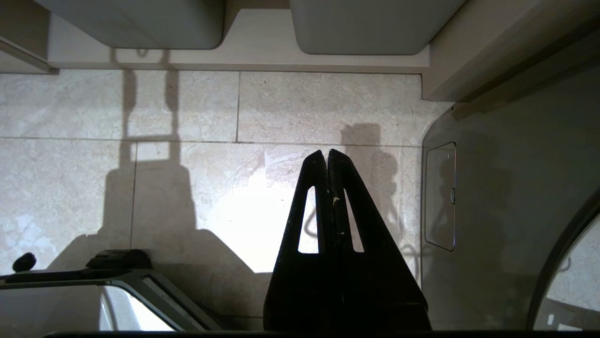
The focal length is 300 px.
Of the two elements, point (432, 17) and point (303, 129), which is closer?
point (432, 17)

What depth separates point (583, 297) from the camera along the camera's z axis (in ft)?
0.715

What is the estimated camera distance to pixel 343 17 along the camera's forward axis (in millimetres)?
418

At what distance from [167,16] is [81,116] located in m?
0.306

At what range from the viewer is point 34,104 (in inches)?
23.48

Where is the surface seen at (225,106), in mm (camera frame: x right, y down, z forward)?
(-149, -118, 589)

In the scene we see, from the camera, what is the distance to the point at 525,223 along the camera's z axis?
0.285 meters

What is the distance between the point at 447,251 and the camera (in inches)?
17.63

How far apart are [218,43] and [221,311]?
492 mm

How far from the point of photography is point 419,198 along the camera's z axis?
56.8 centimetres

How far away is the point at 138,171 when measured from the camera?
583 mm

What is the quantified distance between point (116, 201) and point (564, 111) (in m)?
0.667

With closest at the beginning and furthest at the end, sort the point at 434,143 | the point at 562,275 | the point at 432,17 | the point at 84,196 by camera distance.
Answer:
the point at 562,275, the point at 432,17, the point at 434,143, the point at 84,196

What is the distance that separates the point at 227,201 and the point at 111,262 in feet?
0.685

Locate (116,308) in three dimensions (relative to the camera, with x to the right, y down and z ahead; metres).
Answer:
(-0.202, 0.152, 0.327)

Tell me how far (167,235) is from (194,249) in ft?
0.190

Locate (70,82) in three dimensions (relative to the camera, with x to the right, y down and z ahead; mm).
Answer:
(-458, -167, 598)

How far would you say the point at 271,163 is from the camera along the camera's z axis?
22.81 inches

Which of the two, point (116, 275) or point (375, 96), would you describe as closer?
point (116, 275)

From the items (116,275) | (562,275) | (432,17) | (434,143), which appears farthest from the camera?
(434,143)

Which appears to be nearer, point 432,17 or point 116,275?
point 116,275

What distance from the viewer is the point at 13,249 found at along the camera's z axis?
1.894 feet

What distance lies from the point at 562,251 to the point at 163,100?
2.046 feet
